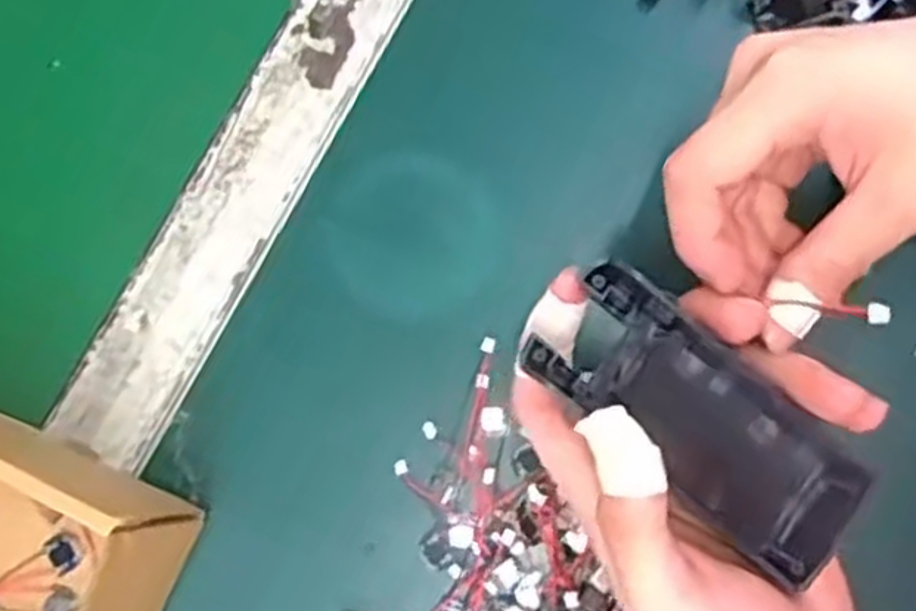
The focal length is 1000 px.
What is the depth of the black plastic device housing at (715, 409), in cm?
31.1
